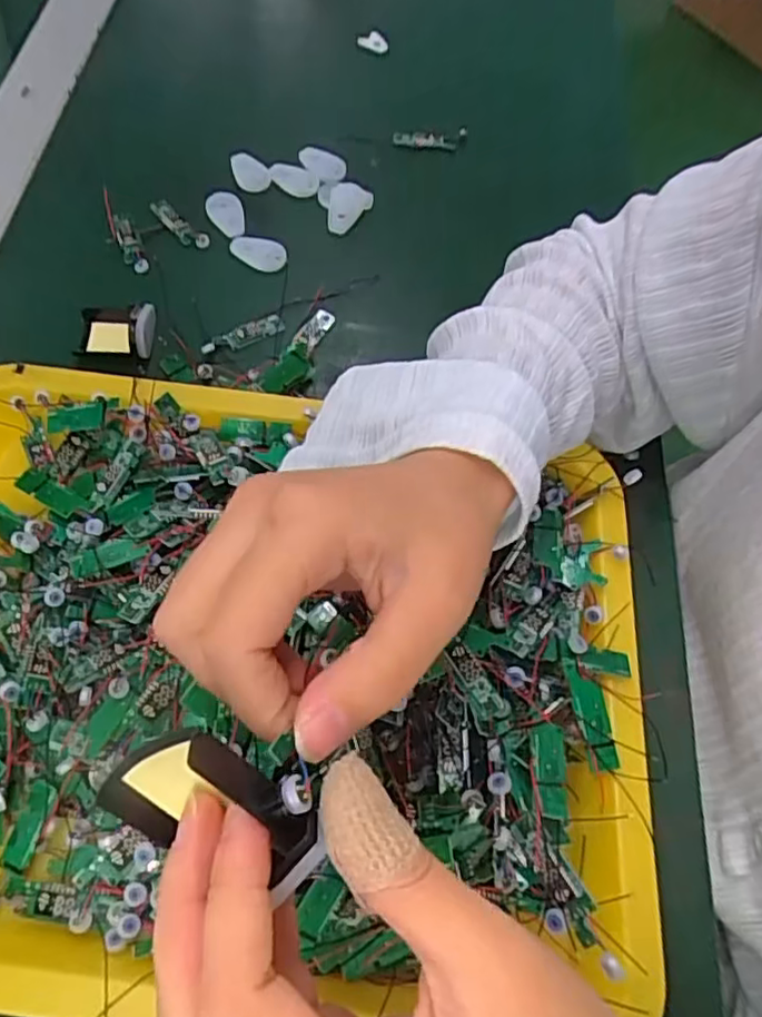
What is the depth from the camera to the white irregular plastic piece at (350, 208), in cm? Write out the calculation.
Edges: (344, 181), (344, 235)
Real size across the line of sight ≈ 3.5 cm
Size in pixels = 235 - 181 = 54 px
Focal length ≈ 690 px
Depth = focal length × real size / size in pixels = 690 × 3.5 / 54 = 44.7 cm
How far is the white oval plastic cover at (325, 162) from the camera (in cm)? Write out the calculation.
Edges: (298, 153), (345, 176)
Real size across the line of sight ≈ 3.5 cm
Size in pixels = √((345 - 298)² + (176 - 153)²) = 52 px
Depth = focal length × real size / size in pixels = 690 × 3.5 / 52 = 46.4 cm
